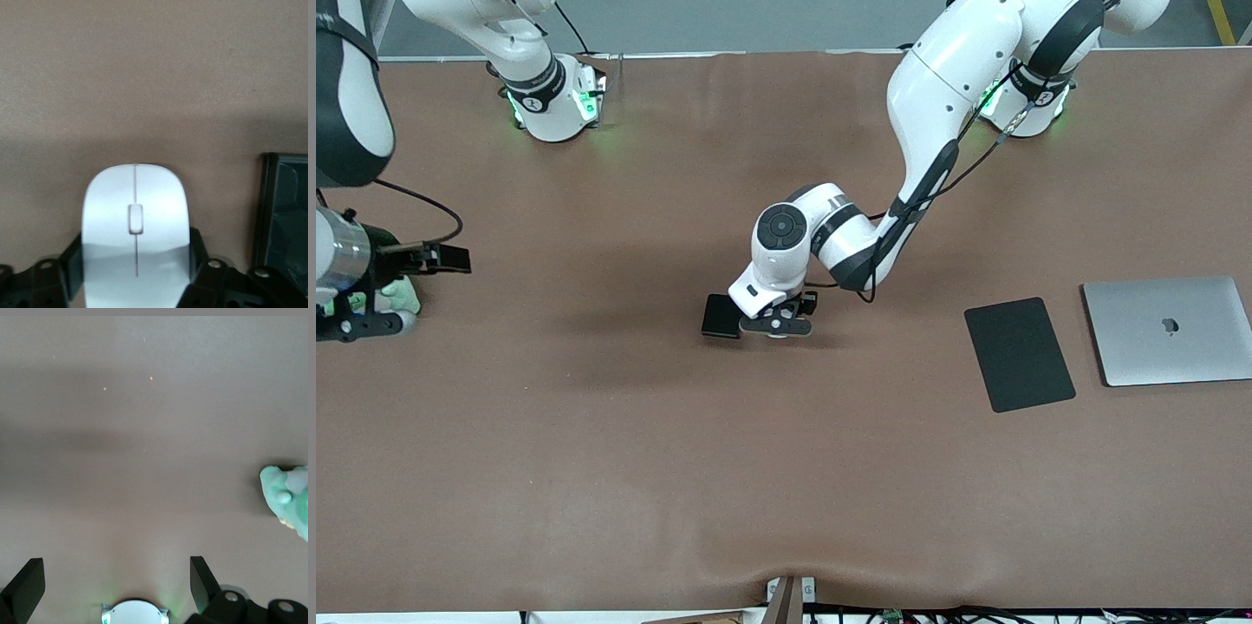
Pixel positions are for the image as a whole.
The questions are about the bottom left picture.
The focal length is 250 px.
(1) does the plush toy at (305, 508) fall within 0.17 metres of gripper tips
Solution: Nope.
